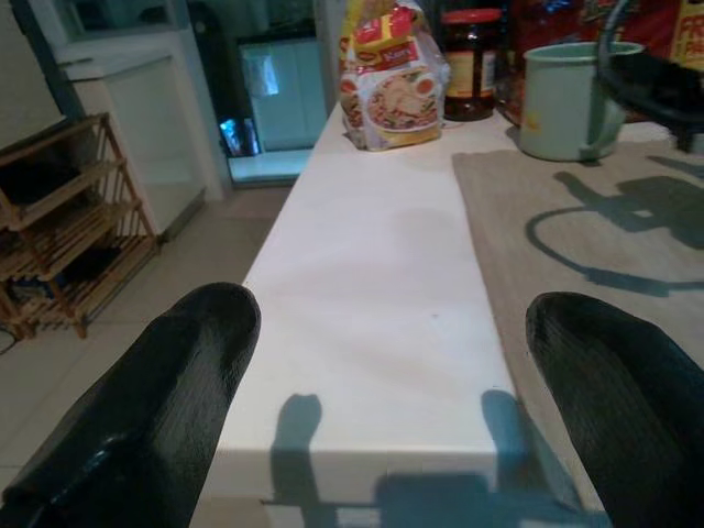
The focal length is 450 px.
lens-to-spot at pixel (377, 235) distance: 30 cm
the spot at pixel (454, 32) distance to camera: 46 cm
deeper object, the spot at pixel (421, 161) vs the spot at pixel (315, 450): the spot at pixel (421, 161)
the spot at pixel (326, 240) distance from viewpoint: 30 cm
more remote of the spot at pixel (433, 135) and the spot at pixel (298, 405): the spot at pixel (433, 135)
distance from the spot at pixel (315, 450) to the spot at pixel (326, 240): 16 cm
